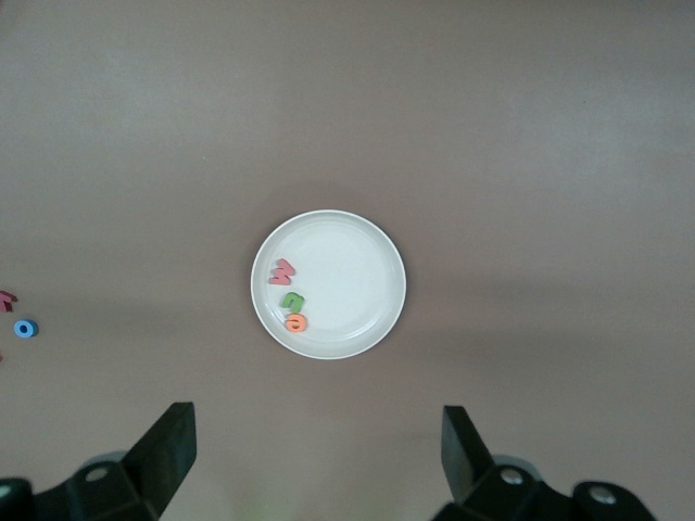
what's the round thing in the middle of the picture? a white plate
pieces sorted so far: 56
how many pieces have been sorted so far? 56 pieces have been sorted so far.
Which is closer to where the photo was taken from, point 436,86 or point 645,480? Point 436,86 is nearer the lens.
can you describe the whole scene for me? a round white plate sits on a plain greyish-beige surface, with a few small colourful letter-shaped pieces on its left side. a few more small pieces, including a blue ring-shaped one, lie near the left edge of the picture. two dark gripper fingers poke in from the bottom.
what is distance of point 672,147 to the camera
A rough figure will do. Somewhere near 53 cm.
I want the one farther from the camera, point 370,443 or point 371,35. Point 370,443, it's more distant.
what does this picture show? it shows a white plate holding small colourful letter-shaped pieces on a plain surface, with a black gripper at the bottom and a few more pieces off to the left.
